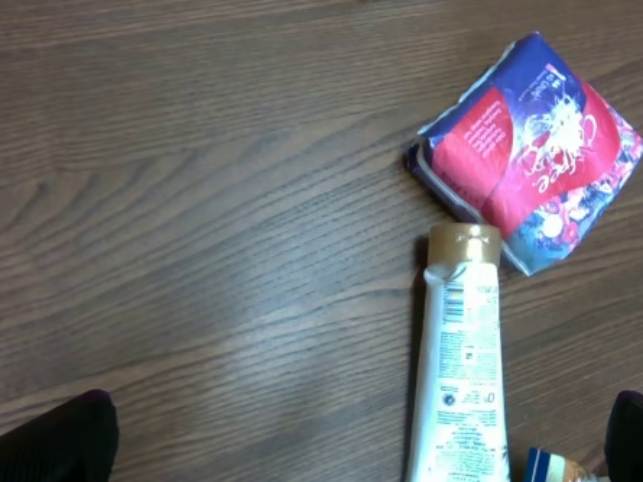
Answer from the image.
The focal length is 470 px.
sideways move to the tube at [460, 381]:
6.8 centimetres to the right.
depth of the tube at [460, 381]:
29.7 centimetres.
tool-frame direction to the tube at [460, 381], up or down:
Down.
